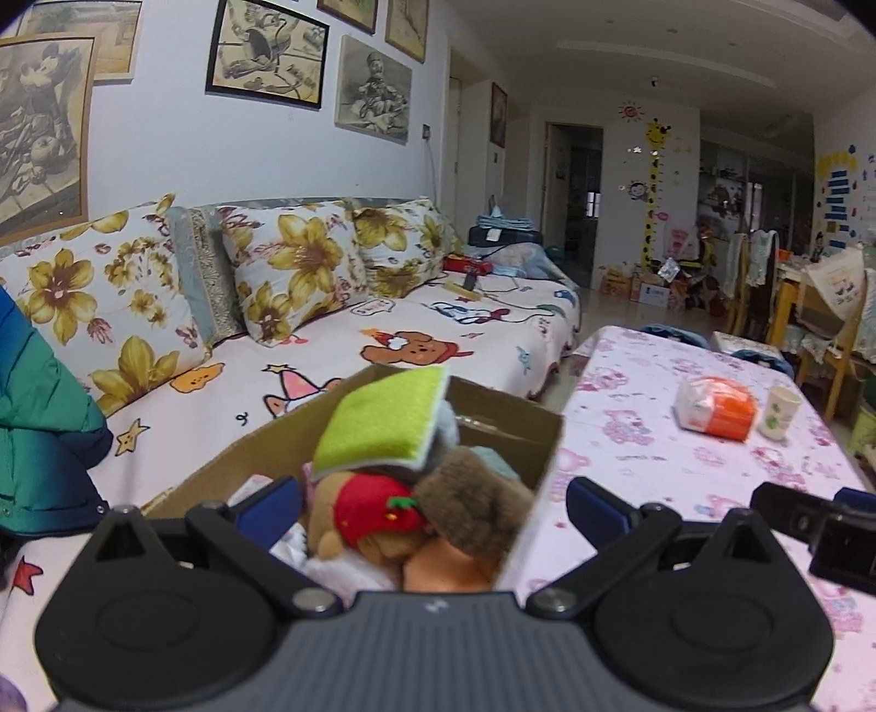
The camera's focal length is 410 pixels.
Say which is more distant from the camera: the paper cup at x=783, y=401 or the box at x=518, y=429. the paper cup
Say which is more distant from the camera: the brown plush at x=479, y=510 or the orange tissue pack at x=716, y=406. the orange tissue pack
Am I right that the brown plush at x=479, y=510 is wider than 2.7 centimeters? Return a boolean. true
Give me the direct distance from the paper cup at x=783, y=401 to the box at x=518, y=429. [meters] 0.464 meters
